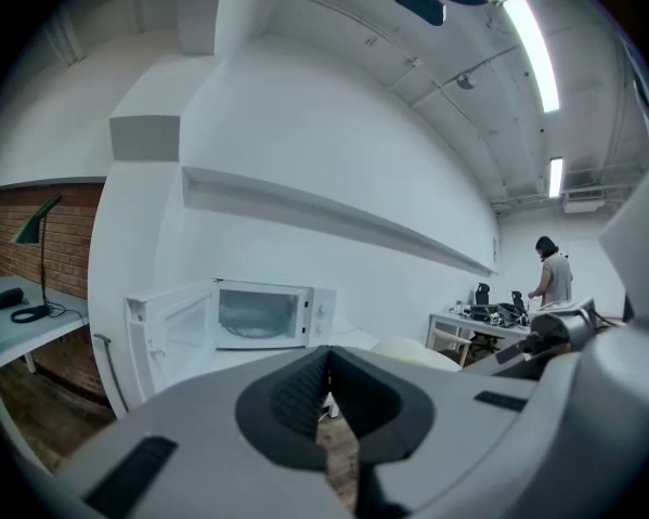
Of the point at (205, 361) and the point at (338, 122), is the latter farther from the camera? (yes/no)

Yes.

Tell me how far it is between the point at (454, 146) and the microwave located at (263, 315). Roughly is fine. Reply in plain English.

roughly 320cm

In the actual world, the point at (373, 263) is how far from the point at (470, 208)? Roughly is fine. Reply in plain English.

About 215cm.

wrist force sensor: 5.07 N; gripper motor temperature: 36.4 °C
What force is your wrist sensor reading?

My wrist force sensor is reading 5.07 N.

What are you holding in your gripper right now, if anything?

Nothing.

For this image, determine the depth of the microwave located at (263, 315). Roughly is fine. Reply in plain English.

It's roughly 76cm from the lens.

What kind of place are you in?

An indoor workspace with white walls.

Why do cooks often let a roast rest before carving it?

Resting lets the juices settle back through the meat, so less runs out when it's carved.

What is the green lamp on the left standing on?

The green lamp is standing on a white table in front of a brick wall.

